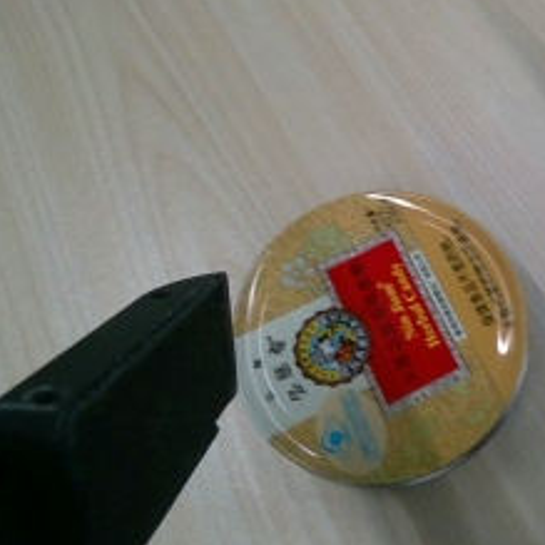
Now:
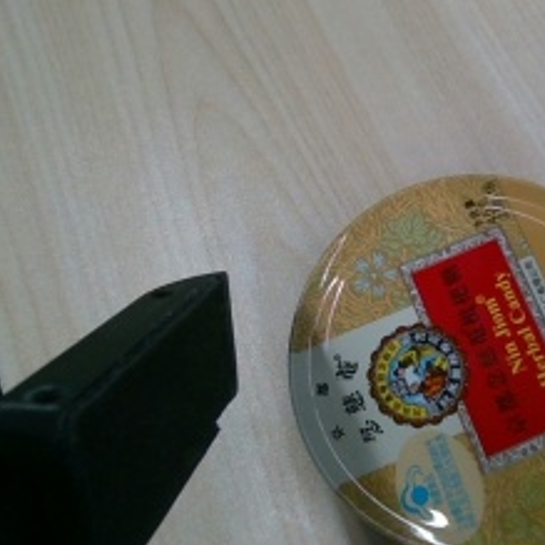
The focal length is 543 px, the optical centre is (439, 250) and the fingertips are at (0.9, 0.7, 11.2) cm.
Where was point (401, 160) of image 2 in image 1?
[326, 187]
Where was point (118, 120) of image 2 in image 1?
[91, 173]
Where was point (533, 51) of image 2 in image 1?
[431, 95]
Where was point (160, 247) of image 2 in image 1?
[128, 273]
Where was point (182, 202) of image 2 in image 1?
[146, 236]
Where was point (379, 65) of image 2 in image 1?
[306, 115]
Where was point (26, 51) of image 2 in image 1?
[12, 122]
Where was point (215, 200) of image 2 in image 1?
[173, 231]
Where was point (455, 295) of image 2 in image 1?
[360, 284]
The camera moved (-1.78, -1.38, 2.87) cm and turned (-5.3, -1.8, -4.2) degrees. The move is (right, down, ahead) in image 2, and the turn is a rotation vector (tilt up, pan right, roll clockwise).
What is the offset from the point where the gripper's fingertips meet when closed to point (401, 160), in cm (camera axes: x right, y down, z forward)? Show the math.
In image 1: (326, 187)
Lens distortion: small
Corrected for the turn = (326, 187) rotated by (5.3, 1.8, 4.2) degrees = (349, 128)
Parallax in x = 349 - 401 = -52 px
Pixels from centre = 349 - 439 = -90 px
Depth = (focal length * move right - pixels from centre * move ahead) / parallax = (543 * (-1.78) - (-90) * 2.87) / (-52) = (-966.54 - (-258.3)) / (-52) = -708.24 / (-52) = 13.6 cm
Right of the camera = (x - centre x) * depth / focal length = (401 - 439) * 13.6 / 543 = -1.0 cm
Down from the camera = (y - centre y) * depth / focal length = (160 - 250) * 13.6 / 543 = -2.3 cm
From the fingertips = (right, down, depth) - fingertips = (-1.0, -2.3, 13.6) - (0.9, 0.7, 11.2) = (-1.9, -3.0, 2.4) cm
Between the fingers? no
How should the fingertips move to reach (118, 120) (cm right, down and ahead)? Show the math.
In image 1: (91, 173)
Lens distortion: small
Corrected for the turn = (91, 173) rotated by (5.3, 1.8, 4.2) degrees = (116, 98)
Parallax in y = 98 - 120 = -22 px
Pixels from centre = 98 - 250 = -152 px
Depth = (focal length * move down - pixels from centre * move ahead) / parallax = (543 * (-1.38) - (-152) * 2.87) / (-22) = (-749.34 - (-436.24)) / (-22) = -313.1 / (-22) = 14.2 cm
Right of the camera = (x - centre x) * depth / focal length = (118 - 439) * 14.2 / 543 = -8.4 cm
Down from the camera = (y - centre y) * depth / focal length = (120 - 250) * 14.2 / 543 = -3.4 cm
From the fingertips = (right, down, depth) - fingertips = (-8.4, -3.4, 14.2) - (0.9, 0.7, 11.2) = (-9.3, -4.1, 3.0) cm
Between the fingers? no
